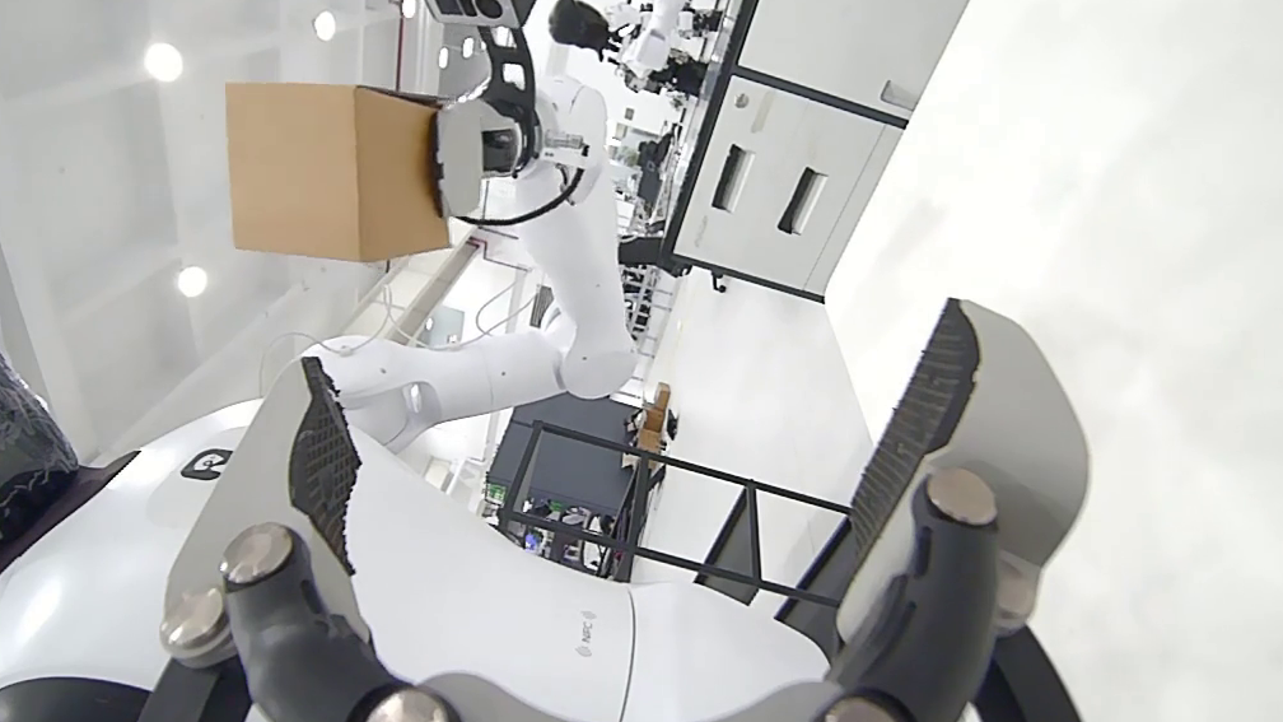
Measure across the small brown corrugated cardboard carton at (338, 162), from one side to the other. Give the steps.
True size ~ 7.7 cm
Edge pixels: (338, 85), (338, 257)
Apparent size = 257 - 85 = 172 px
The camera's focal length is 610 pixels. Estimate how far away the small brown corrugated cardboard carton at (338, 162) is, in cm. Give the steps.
Distance from the camera = focal length * true size / apparent size = 610 * 7.7 / 172 = 27.3 cm
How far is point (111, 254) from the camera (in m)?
4.055
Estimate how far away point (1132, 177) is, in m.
0.370
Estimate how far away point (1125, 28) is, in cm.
40.5
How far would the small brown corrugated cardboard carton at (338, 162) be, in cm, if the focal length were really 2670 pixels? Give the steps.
Distance from the camera = focal length * true size / apparent size = 2670 * 7.7 / 172 = 119.5 cm
